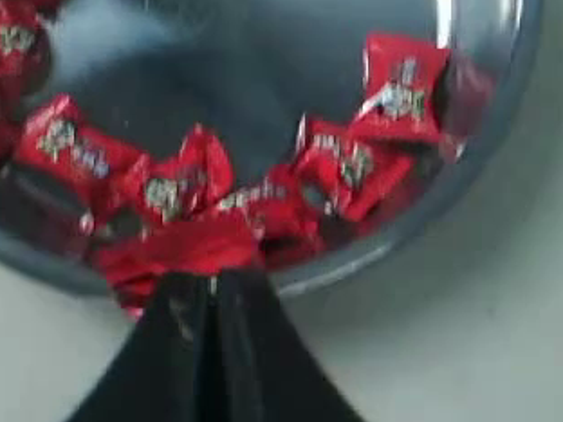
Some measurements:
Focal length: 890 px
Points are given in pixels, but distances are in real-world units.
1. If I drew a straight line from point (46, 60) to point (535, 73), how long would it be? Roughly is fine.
About 18 centimetres, straight-line.
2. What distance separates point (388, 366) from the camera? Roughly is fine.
It's roughly 31 centimetres from the lens.
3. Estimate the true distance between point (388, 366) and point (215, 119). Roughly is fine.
Roughly 10 centimetres in a straight line.
